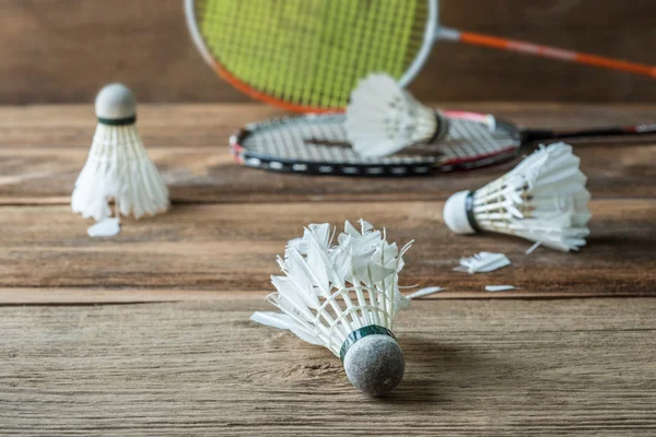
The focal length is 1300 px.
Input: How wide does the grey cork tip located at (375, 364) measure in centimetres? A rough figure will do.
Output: 3 cm
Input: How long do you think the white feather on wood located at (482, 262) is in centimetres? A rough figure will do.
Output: 3 cm
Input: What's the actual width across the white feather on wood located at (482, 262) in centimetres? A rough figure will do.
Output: 1 cm
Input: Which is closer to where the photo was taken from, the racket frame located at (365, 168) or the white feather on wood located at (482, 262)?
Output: the white feather on wood
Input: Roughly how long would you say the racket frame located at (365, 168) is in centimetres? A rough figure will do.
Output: 20 cm
